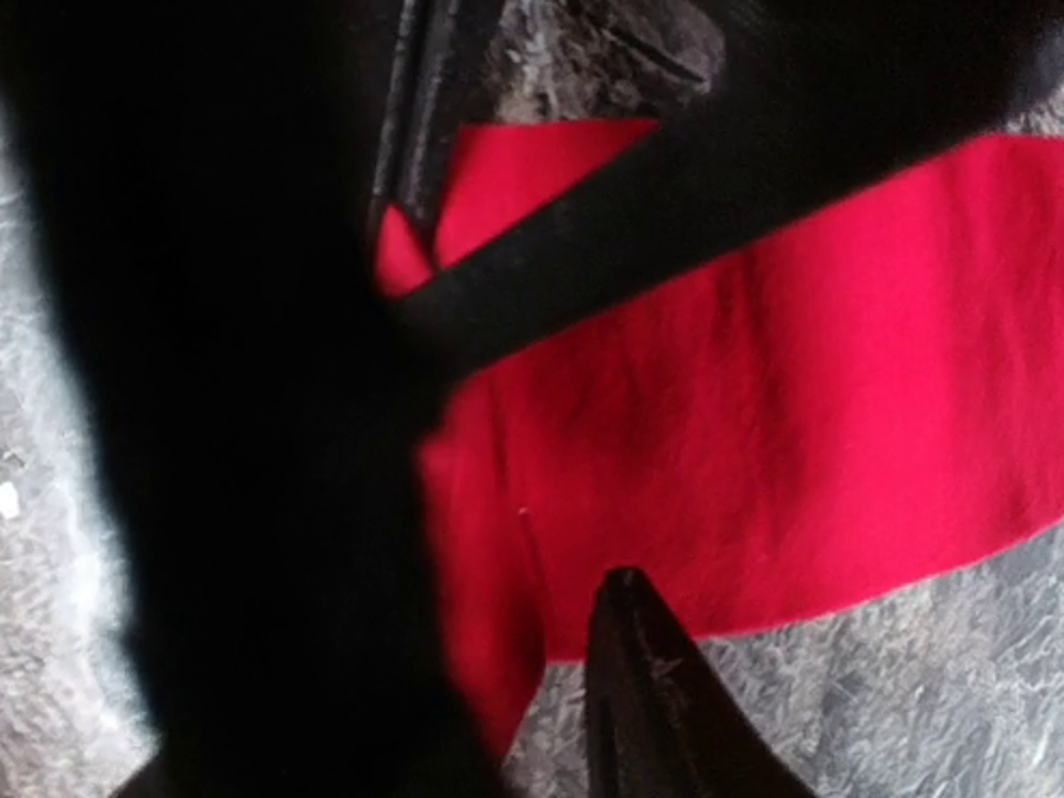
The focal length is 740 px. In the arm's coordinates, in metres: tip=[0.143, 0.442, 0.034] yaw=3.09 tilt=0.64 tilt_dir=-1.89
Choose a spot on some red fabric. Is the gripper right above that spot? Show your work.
Red fabric: at (852, 407)
Going straight down, the gripper lands at: (436, 555)
Gap right in the image: about 0.066 m
Gap up in the image: about 0.019 m
Image right, in the arm's axes = (cos(yaw), sin(yaw)) = (cos(3.09), sin(3.09)) = (-0.999, 0.052)
Image up, in the arm's axes = (-sin(yaw), cos(yaw)) = (-0.052, -0.999)
Move = gap right * image right + gap up * image up = 0.066 * (-0.999, 0.052) + 0.019 * (-0.052, -0.999) = (-0.067, -0.016) m
Goal = tip + move = (0.143, 0.442) + (-0.067, -0.016) = (0.076, 0.426) m
Distance to move = sqrt((-0.067)^2 + (-0.016)^2) = 0.069 m
Lined up (within 0.02 m)? 0.069 >= 0.02, so no
